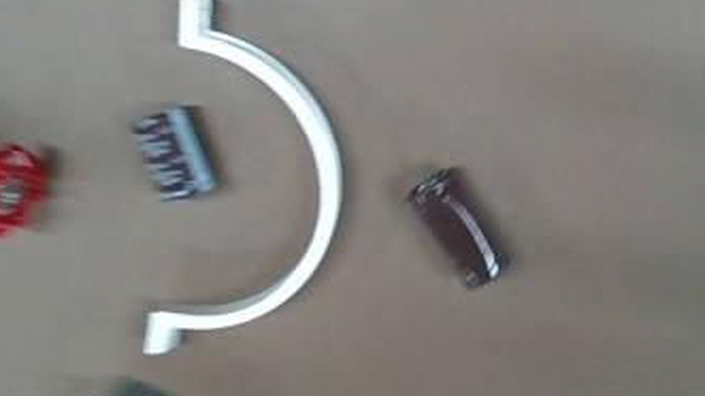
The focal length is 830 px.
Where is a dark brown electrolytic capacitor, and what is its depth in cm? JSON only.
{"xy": [439, 201], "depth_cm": 44.7}
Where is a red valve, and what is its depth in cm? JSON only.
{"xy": [3, 194], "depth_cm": 42.7}
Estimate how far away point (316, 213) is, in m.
0.463
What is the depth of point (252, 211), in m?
0.464
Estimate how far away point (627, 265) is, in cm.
46.8
